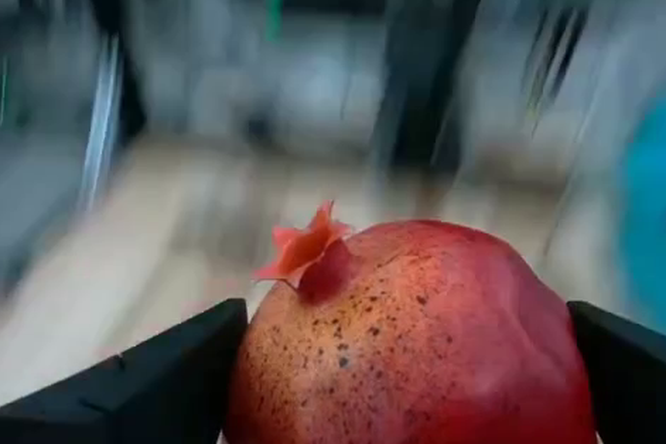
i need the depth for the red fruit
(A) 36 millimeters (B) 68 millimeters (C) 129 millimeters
B
